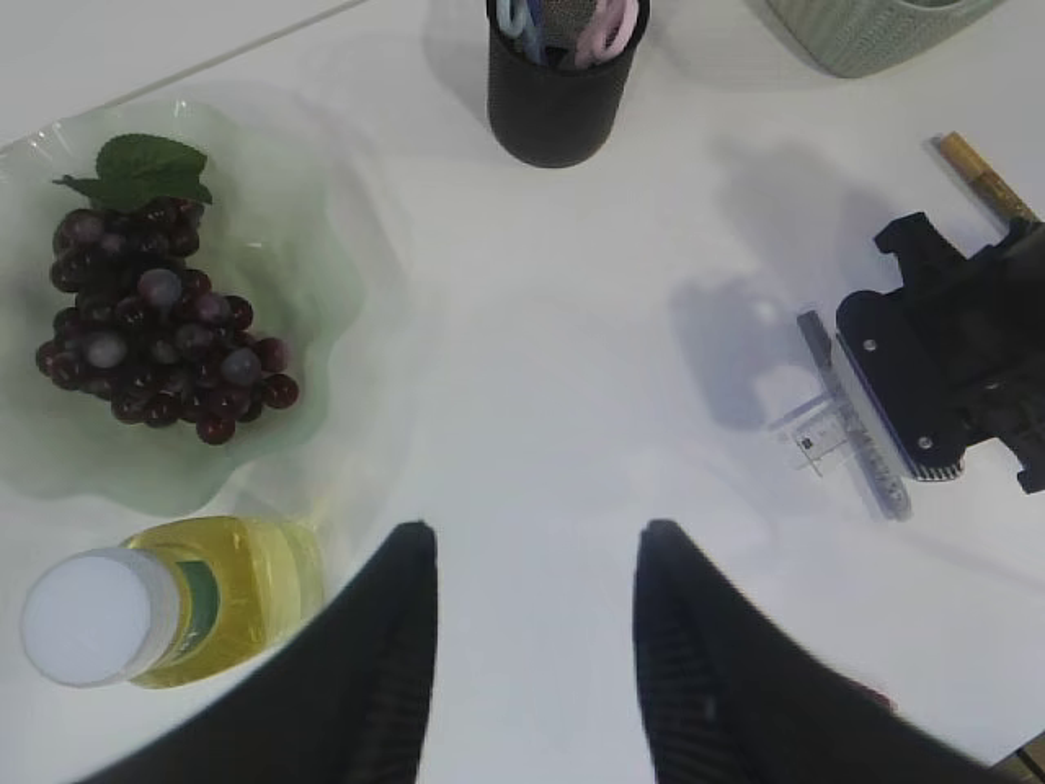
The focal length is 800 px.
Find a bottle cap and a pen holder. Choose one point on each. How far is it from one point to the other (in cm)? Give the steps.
Bottle cap: at (100, 616), depth ≈ 23.9 cm
Pen holder: at (552, 115), depth ≈ 44.2 cm
Difference in the image plane ≈ 25.4 cm
Depth difference = 44.2 − 23.9 = 20.3 cm
Distance = √(difference in the image plane² + depth difference²) = √(25.4² + 20.3²) = 32.5 cm
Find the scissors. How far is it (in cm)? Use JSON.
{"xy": [604, 40], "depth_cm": 40.5}
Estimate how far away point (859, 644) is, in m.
0.446
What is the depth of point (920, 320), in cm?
33.2
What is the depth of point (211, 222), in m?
0.468
